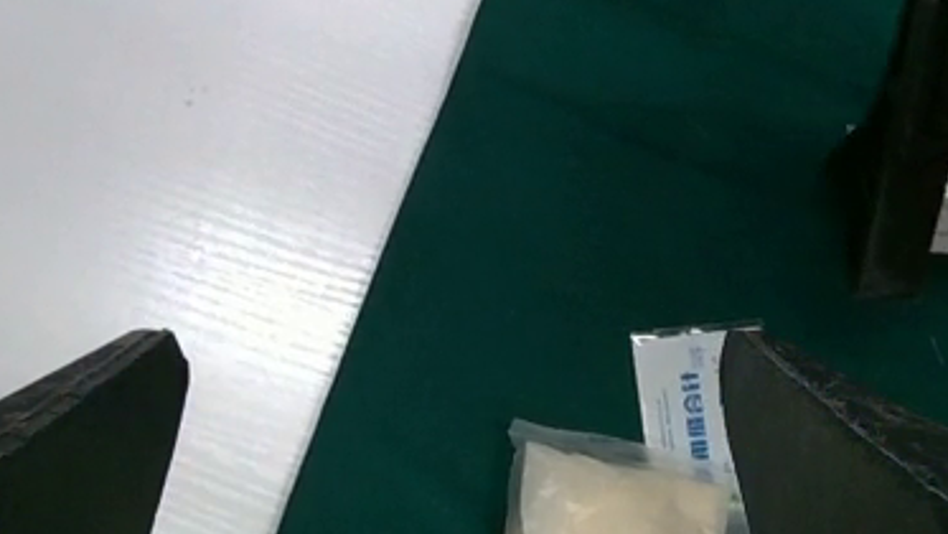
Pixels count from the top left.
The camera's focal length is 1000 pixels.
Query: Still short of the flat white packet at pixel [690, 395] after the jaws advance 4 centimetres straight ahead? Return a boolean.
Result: true
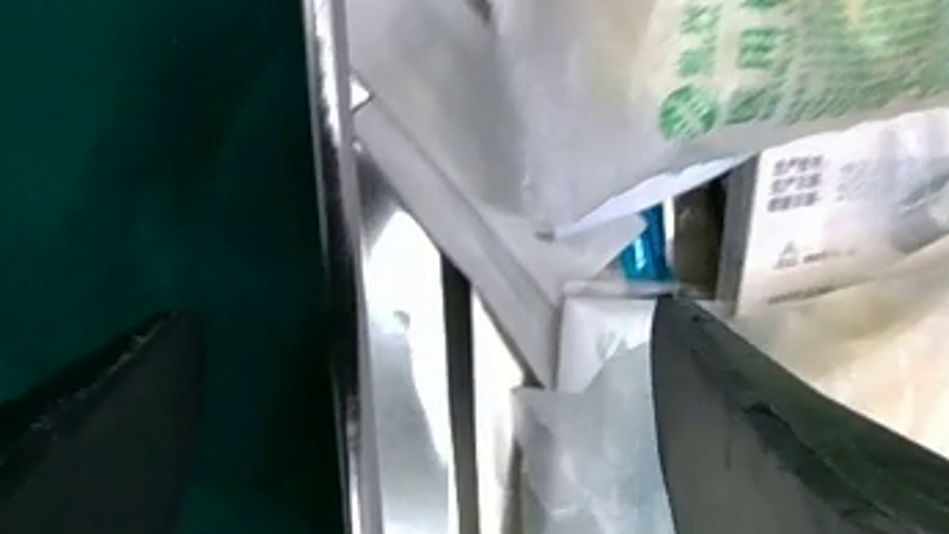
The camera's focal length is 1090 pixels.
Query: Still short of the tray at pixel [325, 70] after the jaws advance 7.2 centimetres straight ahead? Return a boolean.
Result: false
